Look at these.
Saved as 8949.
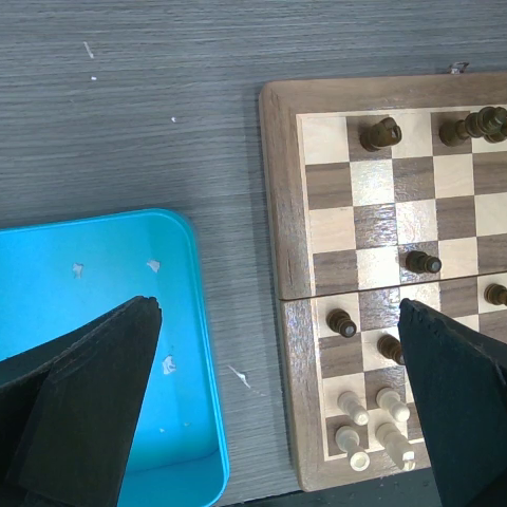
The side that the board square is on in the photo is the right.
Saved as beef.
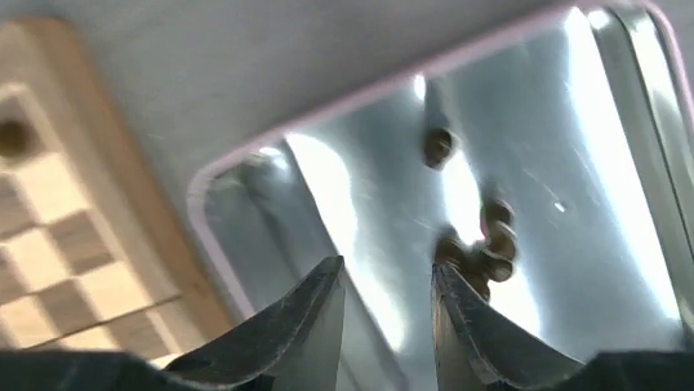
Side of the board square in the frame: left.
